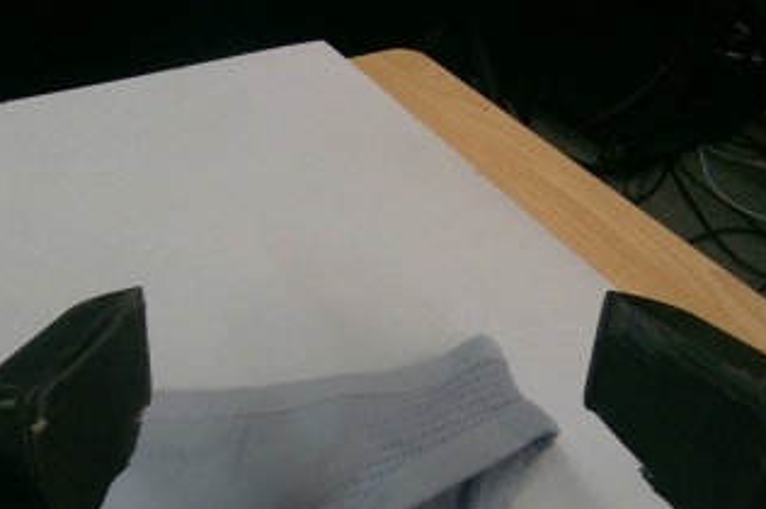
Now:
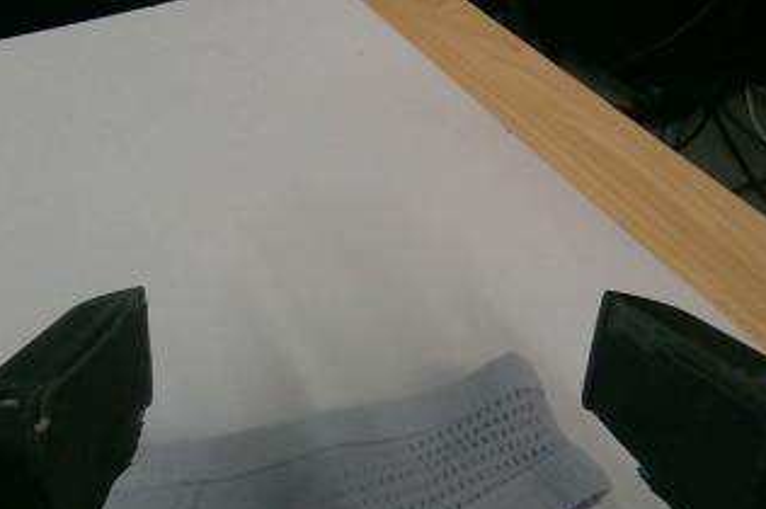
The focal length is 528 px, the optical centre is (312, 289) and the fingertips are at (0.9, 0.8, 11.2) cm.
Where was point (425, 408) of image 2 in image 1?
[416, 374]
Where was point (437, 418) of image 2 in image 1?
[425, 380]
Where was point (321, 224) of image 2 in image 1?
[324, 243]
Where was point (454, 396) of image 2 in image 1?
[439, 365]
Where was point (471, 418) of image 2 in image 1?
[451, 380]
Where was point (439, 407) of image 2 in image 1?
[427, 373]
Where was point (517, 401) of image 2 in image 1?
[486, 368]
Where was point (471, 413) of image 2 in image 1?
[451, 377]
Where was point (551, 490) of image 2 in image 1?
[512, 430]
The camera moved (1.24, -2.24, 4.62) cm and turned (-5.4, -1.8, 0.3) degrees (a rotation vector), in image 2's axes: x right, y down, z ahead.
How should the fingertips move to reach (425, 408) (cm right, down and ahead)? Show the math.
Same point in image 1: (416, 374)
Lens distortion: small
Corrected for the turn = (416, 374) rotated by (5.4, 1.8, -0.3) degrees = (432, 323)
Shift in y = 323 − 408 = -85 px
Pixels from centre = 323 − 289 = 34 px
Depth = (focal length × move down − pixels from centre × move ahead) / shift = (528 × (-2.24) − 34 × 4.62) / (-85) = (-1182.72 − 157.08) / (-85) = -1339.8 / (-85) = 15.8 cm
Right of the camera = (x − centre x) × depth / focal length = (425 − 312) × 15.8 / 528 = 3.4 cm
Down from the camera = (y − centre y) × depth / focal length = (408 − 289) × 15.8 / 528 = 3.6 cm
Offset = (right, down, depth) − fingertips = (3.4, 3.6, 15.8) − (0.9, 0.8, 11.2) = (2.5, 2.8, 4.6) cm
Between the fingers? no
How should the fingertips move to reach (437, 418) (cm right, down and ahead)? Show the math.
Same point in image 1: (425, 380)
Lens distortion: small
Corrected for the turn = (425, 380) rotated by (5.4, 1.8, -0.3) degrees = (441, 329)
Shift in y = 329 − 418 = -89 px
Pixels from centre = 329 − 289 = 40 px
Depth = (focal length × move down − pixels from centre × move ahead) / shift = (528 × (-2.24) − 40 × 4.62) / (-89) = (-1182.72 − 184.8) / (-89) = -1367.52 / (-89) = 15.4 cm
Right of the camera = (x − centre x) × depth / focal length = (437 − 312) × 15.4 / 528 = 3.6 cm
Down from the camera = (y − centre y) × depth / focal length = (418 − 289) × 15.4 / 528 = 3.8 cm
Offset = (right, down, depth) − fingertips = (3.6, 3.8, 15.4) − (0.9, 0.8, 11.2) = (2.7, 3.0, 4.2) cm
Between the fingers? no
